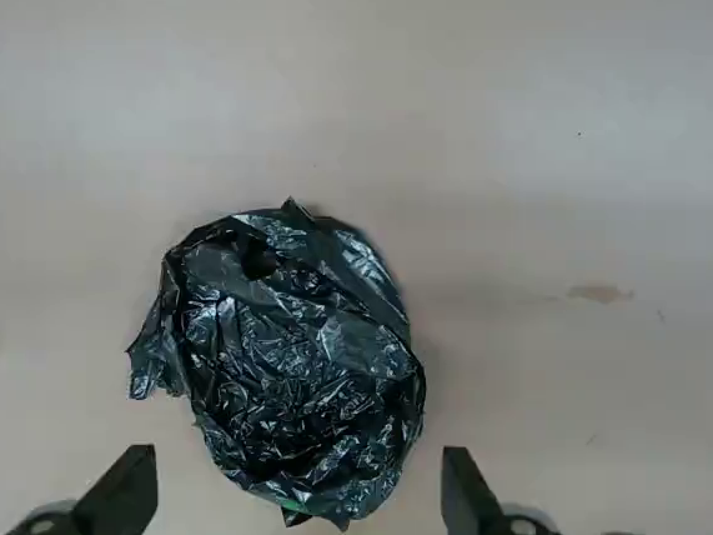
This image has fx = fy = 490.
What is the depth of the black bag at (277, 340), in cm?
58.5
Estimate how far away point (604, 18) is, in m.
0.51
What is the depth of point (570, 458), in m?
0.66
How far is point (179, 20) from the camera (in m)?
0.51
